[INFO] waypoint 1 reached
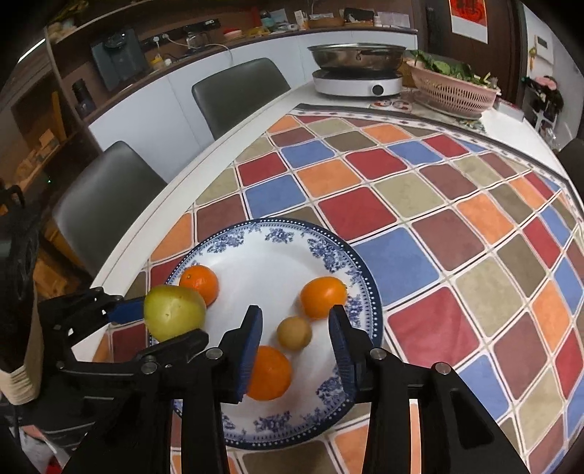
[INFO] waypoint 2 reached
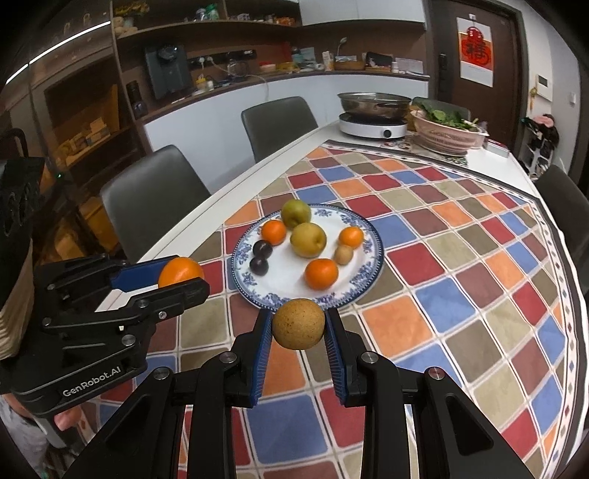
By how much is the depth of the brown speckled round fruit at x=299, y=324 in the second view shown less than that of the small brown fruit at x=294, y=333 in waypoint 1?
51 millimeters
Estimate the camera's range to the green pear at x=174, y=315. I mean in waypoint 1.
128 millimeters
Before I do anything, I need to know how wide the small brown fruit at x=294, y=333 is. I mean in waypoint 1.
26 millimeters
